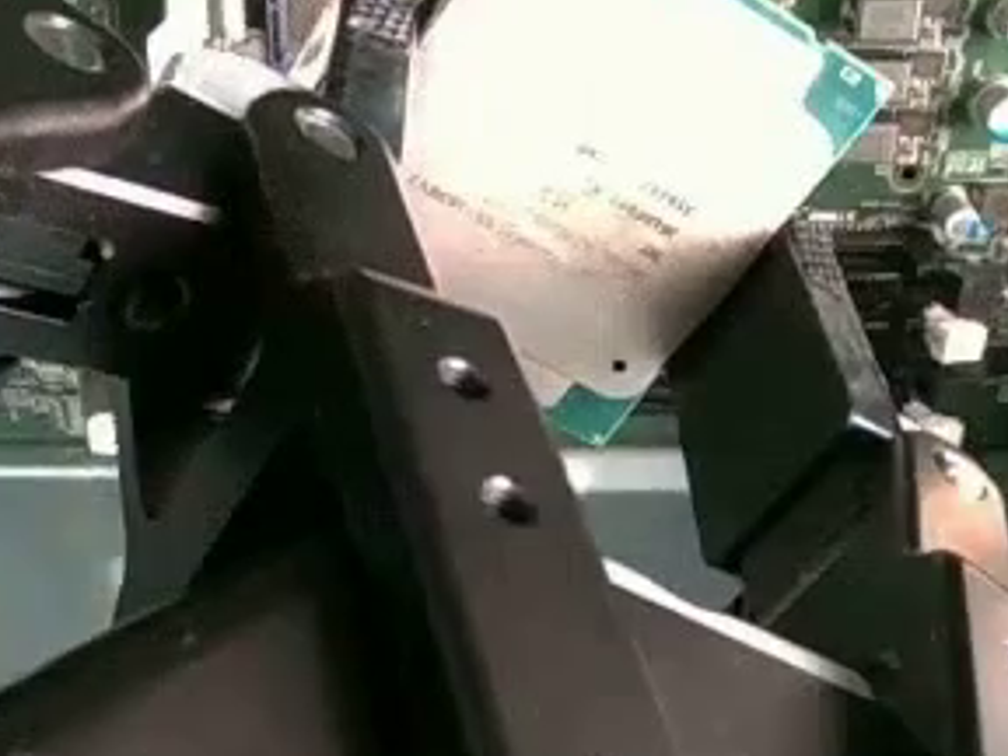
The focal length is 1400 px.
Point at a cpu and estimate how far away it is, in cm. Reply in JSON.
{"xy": [607, 117], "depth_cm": 14.4}
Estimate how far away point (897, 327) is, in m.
0.251
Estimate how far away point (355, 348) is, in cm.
8.9
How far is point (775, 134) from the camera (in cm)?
14.6
